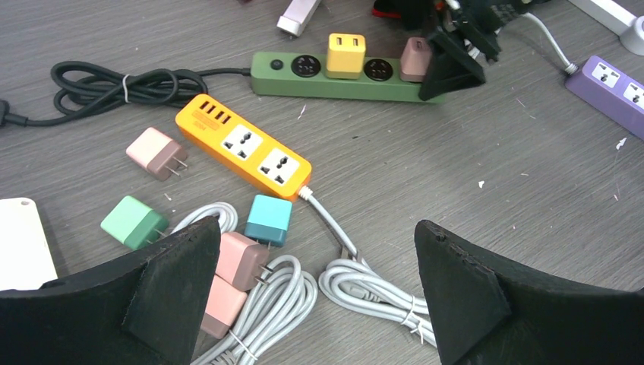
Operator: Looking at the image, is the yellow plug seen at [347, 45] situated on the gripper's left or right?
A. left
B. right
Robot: B
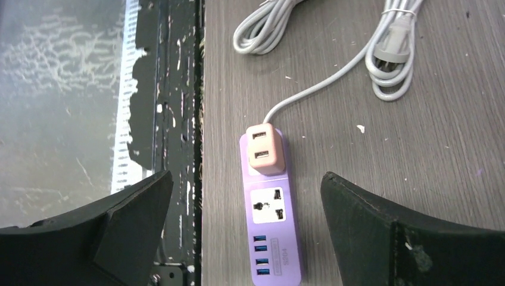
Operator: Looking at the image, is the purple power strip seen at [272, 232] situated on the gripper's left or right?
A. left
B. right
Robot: B
